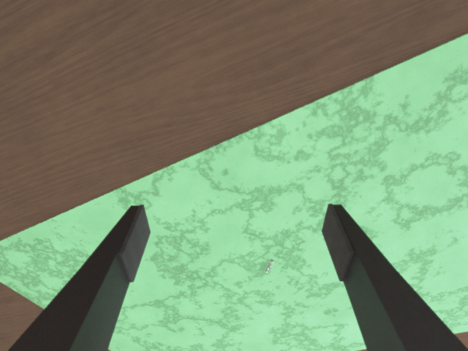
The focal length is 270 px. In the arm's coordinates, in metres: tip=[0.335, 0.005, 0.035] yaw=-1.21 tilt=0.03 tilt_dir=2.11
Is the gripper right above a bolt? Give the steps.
Bolt: at (270, 265)
Where the gripper would land: (239, 117)
Error right in the image ≈ 0.034 m
Error up in the image ≈ -0.170 m
Image right, in the arm's axes = (cos(yaw), sin(yaw)) = (cos(-1.21), sin(-1.21)) = (0.353, -0.936)
Image up, in the arm's axes = (-sin(yaw), cos(yaw)) = (0.936, 0.353)
Move = error right · image right + error up · image up = 0.034 · (0.353, -0.936) + (-0.170) · (0.936, 0.353) = (-0.147, -0.092) m
Target = tip + move = (0.335, 0.005) + (-0.147, -0.092) = (0.188, -0.087) m
Distance to move = √((-0.147)² + (-0.092)²) = 0.173 m
Lined up (within 0.02 m)? 0.173 ≥ 0.02, so no
